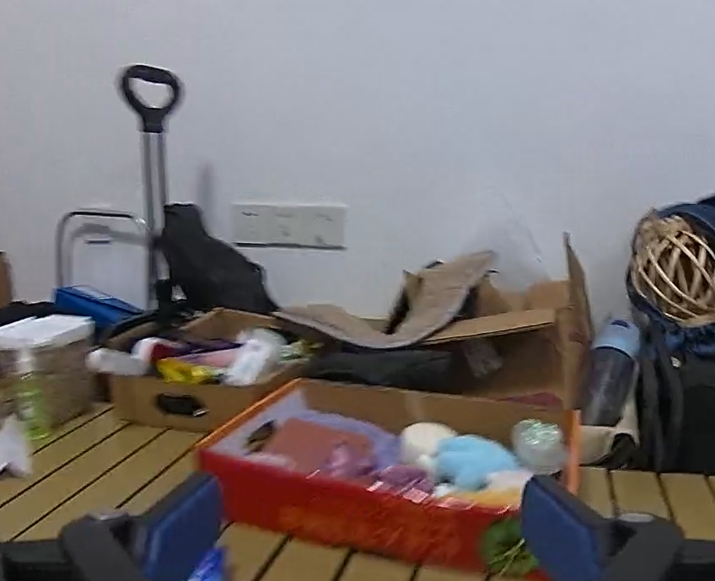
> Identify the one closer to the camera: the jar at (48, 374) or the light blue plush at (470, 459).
The light blue plush, it seems.
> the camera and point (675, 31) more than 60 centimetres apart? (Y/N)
Y
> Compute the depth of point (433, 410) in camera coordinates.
Looks like 67.2 centimetres.
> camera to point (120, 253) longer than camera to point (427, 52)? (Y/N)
Y
